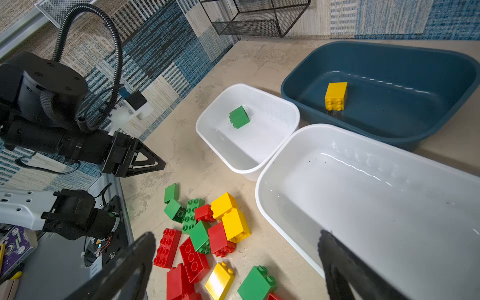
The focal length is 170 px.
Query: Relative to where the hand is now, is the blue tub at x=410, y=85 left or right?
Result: The answer is right.
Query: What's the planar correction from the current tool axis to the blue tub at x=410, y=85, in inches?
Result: Aligning the claw with the blue tub at x=410, y=85 in the tool frame takes 11.8 in right and 1.8 in up.
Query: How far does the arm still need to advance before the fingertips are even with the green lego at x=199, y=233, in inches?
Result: It's 5.8 in.
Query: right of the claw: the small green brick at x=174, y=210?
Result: Nope
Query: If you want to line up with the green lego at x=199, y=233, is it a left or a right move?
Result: The green lego at x=199, y=233? left.
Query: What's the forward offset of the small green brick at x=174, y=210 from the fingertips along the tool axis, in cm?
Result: 21.0 cm along the approach axis.
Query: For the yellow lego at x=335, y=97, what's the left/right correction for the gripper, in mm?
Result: 190 mm right, approximately.
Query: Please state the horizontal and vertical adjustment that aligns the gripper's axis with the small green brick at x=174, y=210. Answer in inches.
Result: Move 5.3 in left and 7.6 in down.
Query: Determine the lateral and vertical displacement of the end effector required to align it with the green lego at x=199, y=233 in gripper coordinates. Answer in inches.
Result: It's 2.7 in left and 7.2 in down in the gripper's frame.
